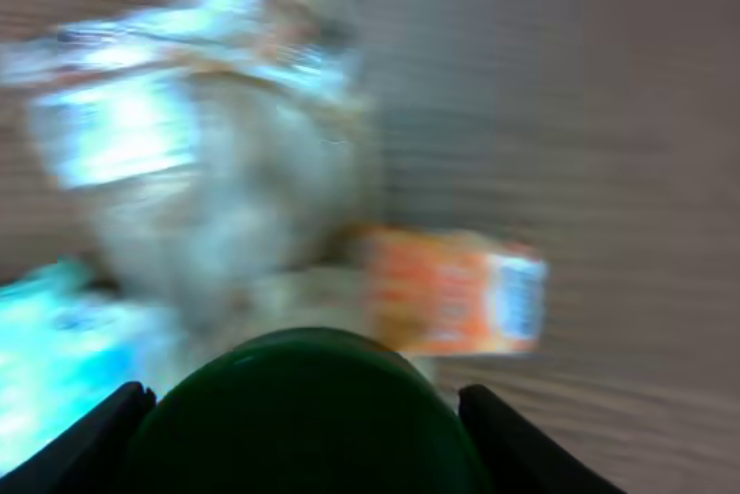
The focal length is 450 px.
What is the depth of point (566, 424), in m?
0.227
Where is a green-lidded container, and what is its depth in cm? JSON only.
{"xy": [310, 413], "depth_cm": 7.0}
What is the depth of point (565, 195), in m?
0.203
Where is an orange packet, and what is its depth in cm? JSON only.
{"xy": [455, 281], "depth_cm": 18.3}
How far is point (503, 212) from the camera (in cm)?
20.7
